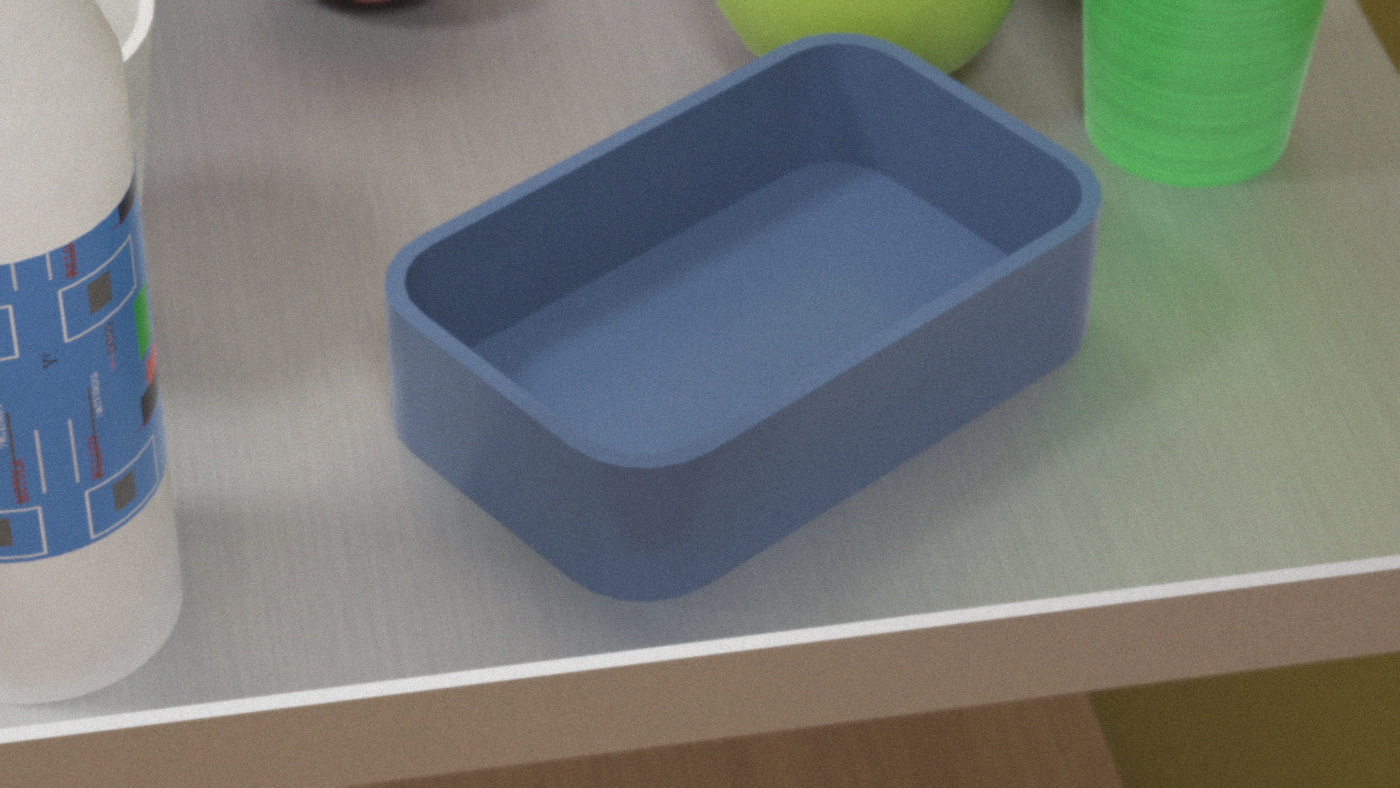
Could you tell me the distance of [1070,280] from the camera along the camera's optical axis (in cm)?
80.7

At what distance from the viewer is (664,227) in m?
0.848

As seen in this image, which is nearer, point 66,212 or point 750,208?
point 66,212

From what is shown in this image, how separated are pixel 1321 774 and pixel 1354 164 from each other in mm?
720

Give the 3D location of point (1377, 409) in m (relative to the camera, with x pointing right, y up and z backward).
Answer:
(0.154, -0.004, -0.813)

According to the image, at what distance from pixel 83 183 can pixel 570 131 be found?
9.48 inches

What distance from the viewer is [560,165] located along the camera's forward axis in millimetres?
815

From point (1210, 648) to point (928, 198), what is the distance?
0.467ft

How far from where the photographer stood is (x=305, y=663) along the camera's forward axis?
74.7 cm

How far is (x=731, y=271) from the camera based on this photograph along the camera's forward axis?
843 mm

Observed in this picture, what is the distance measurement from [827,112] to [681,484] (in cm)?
15.4

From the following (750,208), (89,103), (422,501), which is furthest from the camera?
(750,208)

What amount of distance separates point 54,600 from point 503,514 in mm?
106

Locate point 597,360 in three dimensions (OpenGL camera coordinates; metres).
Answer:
(-0.023, 0.008, -0.818)

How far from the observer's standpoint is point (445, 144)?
88.4 cm

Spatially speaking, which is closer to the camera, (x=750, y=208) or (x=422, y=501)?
(x=422, y=501)

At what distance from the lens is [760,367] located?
0.817 meters

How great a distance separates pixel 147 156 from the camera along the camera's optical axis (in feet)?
2.883

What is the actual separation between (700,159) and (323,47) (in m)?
0.123

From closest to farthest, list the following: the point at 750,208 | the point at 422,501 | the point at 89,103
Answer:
1. the point at 89,103
2. the point at 422,501
3. the point at 750,208

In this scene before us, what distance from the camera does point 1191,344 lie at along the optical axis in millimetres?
830

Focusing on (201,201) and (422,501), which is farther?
(201,201)

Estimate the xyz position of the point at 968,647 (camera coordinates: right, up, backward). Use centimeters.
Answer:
(5.8, -5.4, -76.8)
